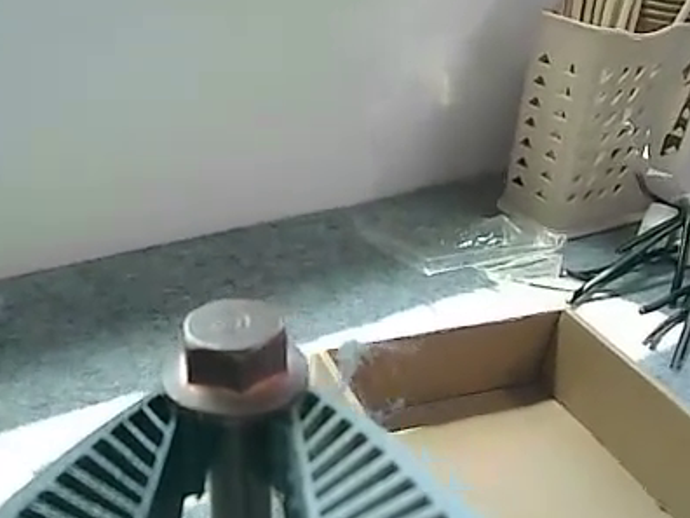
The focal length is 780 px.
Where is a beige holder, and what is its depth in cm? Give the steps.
Position in the image: (612, 96)
Edge pixels: (582, 235), (638, 33)
Apparent span = sqrt((638 - 582)^2 + (235 - 33)^2) = 210 px
True span: about 15.2 cm
Distance from the camera = focal length * true span / apparent span = 780 * 15.2 / 210 = 56.5 cm
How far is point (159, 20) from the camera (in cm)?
47.9
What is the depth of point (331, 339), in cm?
46.8
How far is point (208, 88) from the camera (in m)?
0.52
